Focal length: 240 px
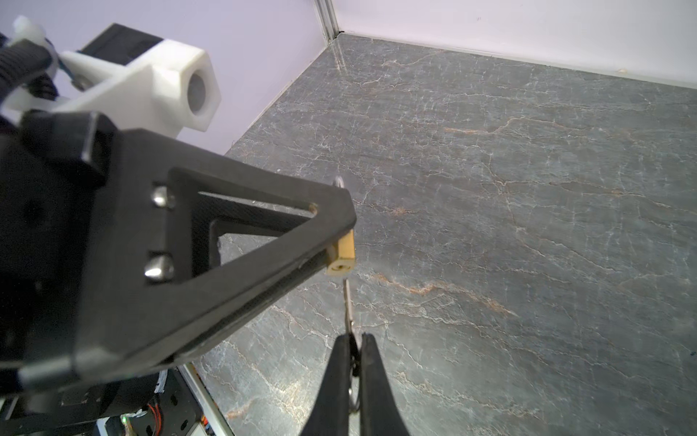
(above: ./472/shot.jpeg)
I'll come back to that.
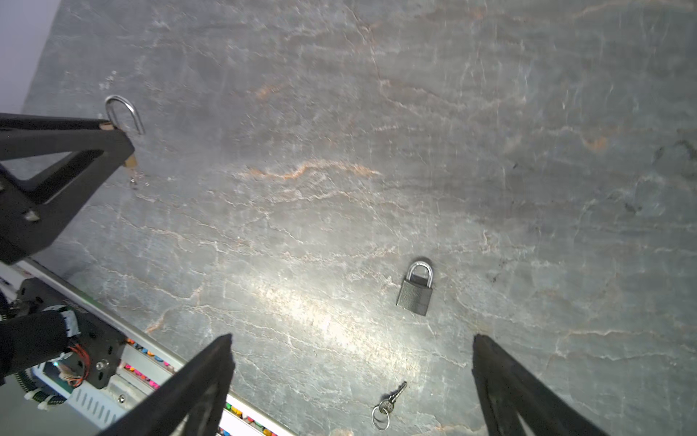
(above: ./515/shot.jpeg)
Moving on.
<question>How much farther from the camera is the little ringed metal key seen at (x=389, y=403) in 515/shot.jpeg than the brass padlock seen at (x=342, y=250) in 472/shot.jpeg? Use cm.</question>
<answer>17.0 centimetres</answer>
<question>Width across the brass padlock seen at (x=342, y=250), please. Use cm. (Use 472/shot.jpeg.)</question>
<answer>1.2 centimetres</answer>
